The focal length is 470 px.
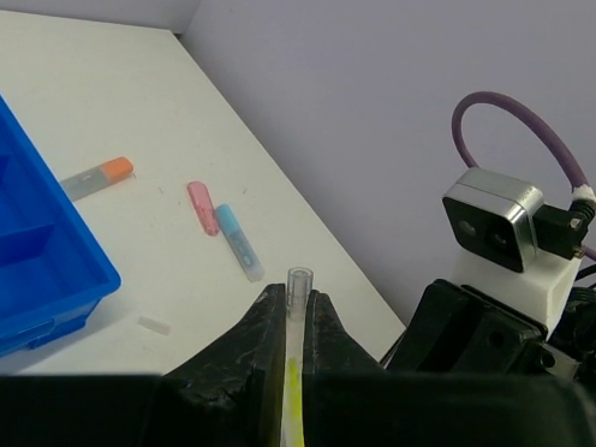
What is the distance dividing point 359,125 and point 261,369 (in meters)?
0.740

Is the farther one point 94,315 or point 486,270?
point 94,315

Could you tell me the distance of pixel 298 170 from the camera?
874mm

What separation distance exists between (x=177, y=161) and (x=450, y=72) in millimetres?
417

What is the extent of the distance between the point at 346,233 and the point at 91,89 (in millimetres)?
463

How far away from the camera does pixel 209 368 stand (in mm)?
83

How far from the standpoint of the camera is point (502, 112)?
66.7 centimetres

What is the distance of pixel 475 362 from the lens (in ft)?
0.689

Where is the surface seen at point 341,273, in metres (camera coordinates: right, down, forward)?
(0.072, 0.082, 0.769)

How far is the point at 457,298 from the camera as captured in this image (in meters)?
0.224

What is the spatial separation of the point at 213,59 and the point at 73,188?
0.472 metres

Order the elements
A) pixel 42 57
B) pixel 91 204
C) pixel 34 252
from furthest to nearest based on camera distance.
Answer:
pixel 42 57 > pixel 91 204 > pixel 34 252

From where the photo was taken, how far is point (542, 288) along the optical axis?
0.210m

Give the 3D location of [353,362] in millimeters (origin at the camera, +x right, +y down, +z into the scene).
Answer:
(10, 25, 85)

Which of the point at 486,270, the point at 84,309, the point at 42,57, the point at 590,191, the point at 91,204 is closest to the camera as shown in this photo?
the point at 590,191

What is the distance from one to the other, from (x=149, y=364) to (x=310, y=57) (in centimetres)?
56.5

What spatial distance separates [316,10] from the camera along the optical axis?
0.782 metres

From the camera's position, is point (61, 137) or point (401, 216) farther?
point (401, 216)

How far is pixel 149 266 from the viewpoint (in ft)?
1.793

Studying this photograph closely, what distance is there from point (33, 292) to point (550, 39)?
0.677 m

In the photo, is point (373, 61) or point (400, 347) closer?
point (400, 347)

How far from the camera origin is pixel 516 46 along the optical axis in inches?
25.20

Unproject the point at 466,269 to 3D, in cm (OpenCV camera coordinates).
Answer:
(8.8, 2.4, 24.2)
